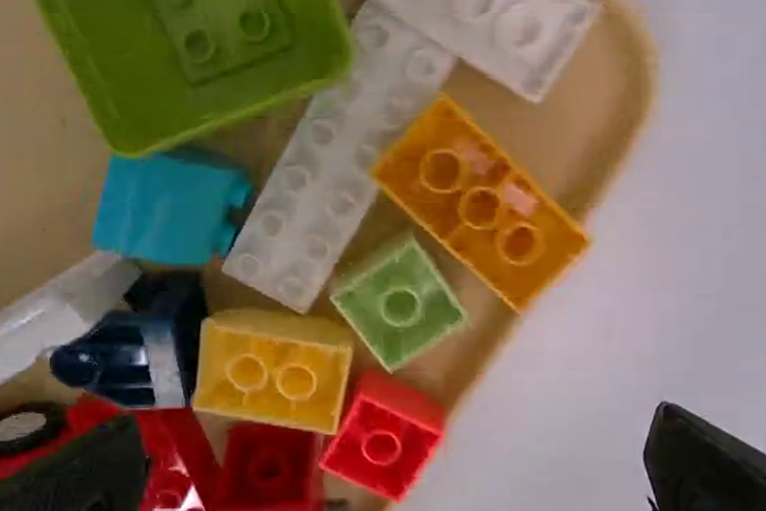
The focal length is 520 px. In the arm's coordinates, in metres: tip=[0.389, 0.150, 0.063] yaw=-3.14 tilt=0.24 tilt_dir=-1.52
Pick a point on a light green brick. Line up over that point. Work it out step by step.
Light green brick: pixel (399, 303)
Where the gripper would land: (397, 312)
Gap right in the picture ≈ 0.000 m
Gap up in the picture ≈ 0.003 m
Picture right, in the arm's axes = (cos(yaw), sin(yaw)) = (cos(-3.14), sin(-3.14)) = (-1.000, -0.002)
Picture up, in the arm's axes = (-sin(yaw), cos(yaw)) = (0.002, -1.000)
Move = gap right × picture right + gap up × picture up = 0.000 × (-1.000, -0.002) + 0.003 × (0.002, -1.000) = (0.000, -0.003) m
Target = tip + move = (0.389, 0.150) + (0.000, -0.003) = (0.389, 0.147) m
Length of the move = √(0.000² + (-0.003)²) = 0.003 m
Already lined up (within 0.02 m)? 0.003 < 0.02, so yes
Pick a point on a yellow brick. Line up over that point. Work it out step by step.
Yellow brick: pixel (274, 370)
Where the gripper would land: (397, 312)
Gap right in the picture ≈ -0.040 m
Gap up in the picture ≈ -0.020 m
Picture right, in the arm's axes = (cos(yaw), sin(yaw)) = (cos(-3.14), sin(-3.14)) = (-1.000, -0.002)
Picture up, in the arm's axes = (-sin(yaw), cos(yaw)) = (0.002, -1.000)
Move = gap right × picture right + gap up × picture up = -0.040 × (-1.000, -0.002) + (-0.020) × (0.002, -1.000) = (0.040, 0.020) m
Target = tip + move = (0.389, 0.150) + (0.040, 0.020) = (0.429, 0.170) m
Length of the move = √(0.040² + 0.020²) = 0.045 m
Already lined up (within 0.02 m)? 0.045 ≥ 0.02, so no
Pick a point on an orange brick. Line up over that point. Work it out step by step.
Orange brick: pixel (482, 206)
Where the gripper would land: (397, 312)
Gap right in the picture ≈ 0.025 m
Gap up in the picture ≈ 0.034 m
Picture right, in the arm's axes = (cos(yaw), sin(yaw)) = (cos(-3.14), sin(-3.14)) = (-1.000, -0.002)
Picture up, in the arm's axes = (-sin(yaw), cos(yaw)) = (0.002, -1.000)
Move = gap right × picture right + gap up × picture up = 0.025 × (-1.000, -0.002) + 0.034 × (0.002, -1.000) = (-0.025, -0.034) m
Target = tip + move = (0.389, 0.150) + (-0.025, -0.034) = (0.364, 0.116) m
Length of the move = √((-0.025)² + (-0.034)²) = 0.042 m
Already lined up (within 0.02 m)? 0.042 ≥ 0.02, so no
